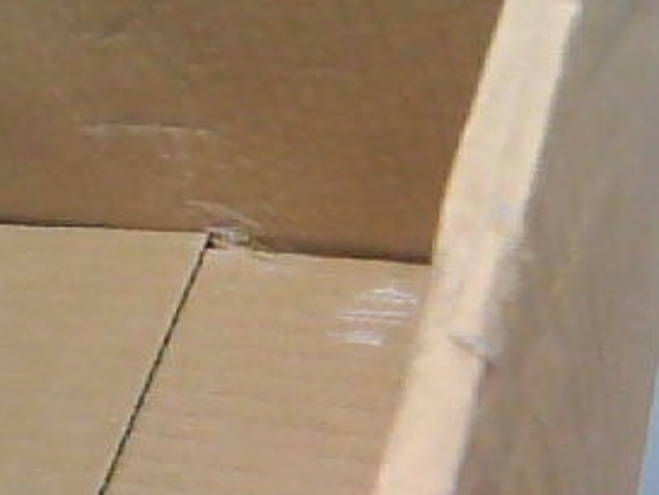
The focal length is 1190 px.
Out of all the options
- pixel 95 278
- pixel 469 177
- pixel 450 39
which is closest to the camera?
pixel 469 177

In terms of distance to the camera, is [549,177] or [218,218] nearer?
[549,177]

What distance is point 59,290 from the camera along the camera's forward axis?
0.394 m

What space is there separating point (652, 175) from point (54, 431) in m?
0.218

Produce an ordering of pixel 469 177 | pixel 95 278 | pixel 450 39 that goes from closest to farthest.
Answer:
pixel 469 177 → pixel 450 39 → pixel 95 278

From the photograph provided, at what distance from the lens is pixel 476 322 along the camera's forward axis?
0.110m

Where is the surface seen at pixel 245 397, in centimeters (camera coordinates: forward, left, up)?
(34.8, 2.5, -4.4)

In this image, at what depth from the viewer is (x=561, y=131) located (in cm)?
12.7

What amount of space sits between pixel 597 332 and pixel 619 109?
30 mm

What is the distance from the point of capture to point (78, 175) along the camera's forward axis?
0.381 metres

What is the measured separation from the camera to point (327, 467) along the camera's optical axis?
1.069ft

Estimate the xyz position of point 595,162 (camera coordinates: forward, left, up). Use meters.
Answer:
(0.146, -0.032, 0.010)

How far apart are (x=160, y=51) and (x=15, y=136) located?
0.078 metres

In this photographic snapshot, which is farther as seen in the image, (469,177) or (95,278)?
(95,278)

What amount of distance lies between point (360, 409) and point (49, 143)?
12.8cm

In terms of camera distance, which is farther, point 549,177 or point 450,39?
point 450,39

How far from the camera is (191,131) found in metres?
0.342

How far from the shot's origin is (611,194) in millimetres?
158

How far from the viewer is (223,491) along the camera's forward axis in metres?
0.328

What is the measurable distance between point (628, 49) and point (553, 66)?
1.48 inches

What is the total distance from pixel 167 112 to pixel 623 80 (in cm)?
20.1

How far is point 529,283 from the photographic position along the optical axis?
0.392 ft

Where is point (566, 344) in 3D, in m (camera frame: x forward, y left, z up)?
(0.139, -0.028, -0.011)
